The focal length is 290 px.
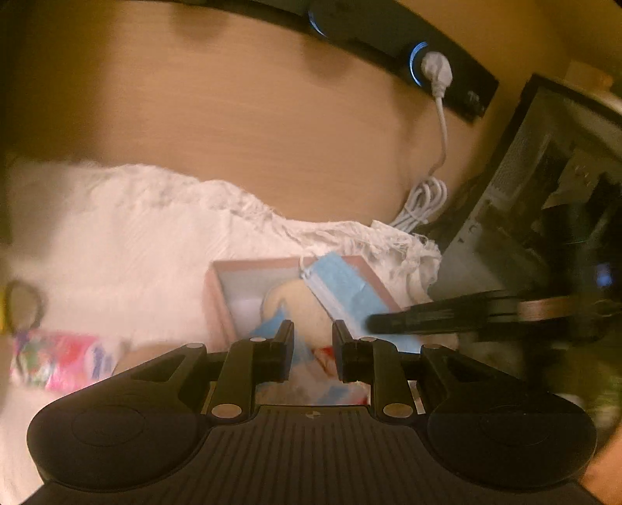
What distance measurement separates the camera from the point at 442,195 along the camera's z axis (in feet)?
1.240

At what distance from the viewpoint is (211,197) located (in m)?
0.330

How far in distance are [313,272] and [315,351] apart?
100mm

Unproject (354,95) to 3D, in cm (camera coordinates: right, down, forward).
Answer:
(5.3, -19.3, 31.1)

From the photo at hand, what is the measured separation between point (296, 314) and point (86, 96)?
1.127 ft

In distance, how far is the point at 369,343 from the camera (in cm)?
10.0

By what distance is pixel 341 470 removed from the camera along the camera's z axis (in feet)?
0.146

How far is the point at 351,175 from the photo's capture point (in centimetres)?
38.6

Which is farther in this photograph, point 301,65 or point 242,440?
point 301,65

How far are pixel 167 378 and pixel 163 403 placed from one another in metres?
0.014

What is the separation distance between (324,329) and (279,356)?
0.197 m

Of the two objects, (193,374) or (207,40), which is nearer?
(193,374)

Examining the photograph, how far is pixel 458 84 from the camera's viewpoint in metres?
0.299

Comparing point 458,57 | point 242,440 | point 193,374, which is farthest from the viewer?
point 458,57

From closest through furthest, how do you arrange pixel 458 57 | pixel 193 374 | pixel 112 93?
1. pixel 193 374
2. pixel 112 93
3. pixel 458 57

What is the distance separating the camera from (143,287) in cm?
28.3

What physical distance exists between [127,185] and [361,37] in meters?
0.299

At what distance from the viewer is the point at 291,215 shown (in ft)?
1.312

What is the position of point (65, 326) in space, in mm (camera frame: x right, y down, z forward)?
(-244, 71, 207)

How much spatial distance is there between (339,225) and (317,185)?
0.062 meters

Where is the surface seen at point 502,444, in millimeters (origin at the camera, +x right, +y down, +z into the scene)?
(41, 41, 43)

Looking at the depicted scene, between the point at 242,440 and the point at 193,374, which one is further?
the point at 193,374

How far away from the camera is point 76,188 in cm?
23.3
